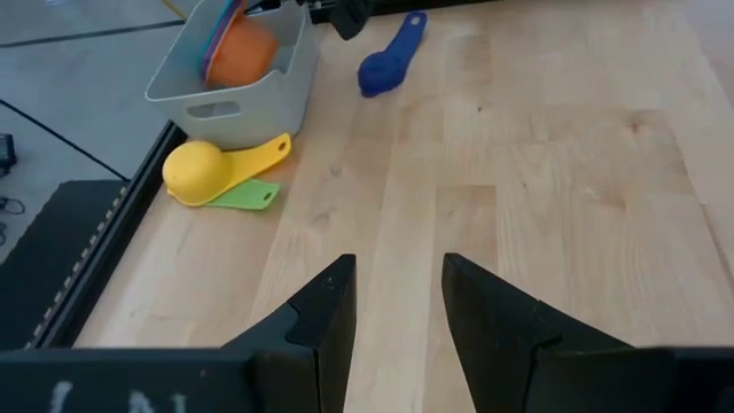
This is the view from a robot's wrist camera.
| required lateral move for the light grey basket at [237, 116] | Left. |
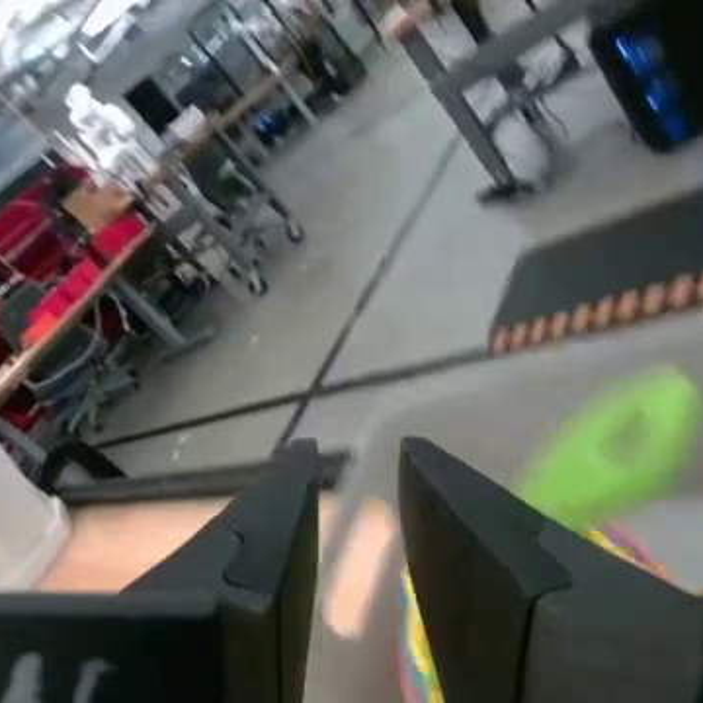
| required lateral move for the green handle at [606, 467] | Right. |
